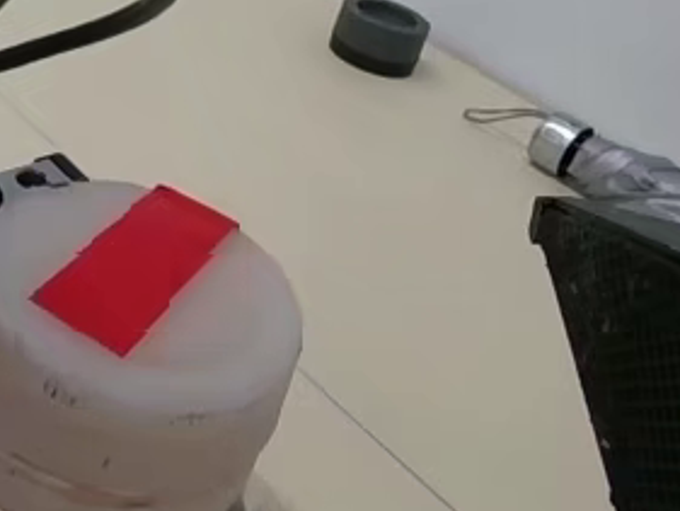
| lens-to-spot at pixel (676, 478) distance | 86 mm. |
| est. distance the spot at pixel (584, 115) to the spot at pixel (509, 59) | 69 mm. |
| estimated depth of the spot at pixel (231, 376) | 108 mm. |
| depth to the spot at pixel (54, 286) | 107 mm. |
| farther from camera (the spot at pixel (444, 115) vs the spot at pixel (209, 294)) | The spot at pixel (444, 115). |
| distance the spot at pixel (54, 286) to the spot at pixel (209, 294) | 19 mm. |
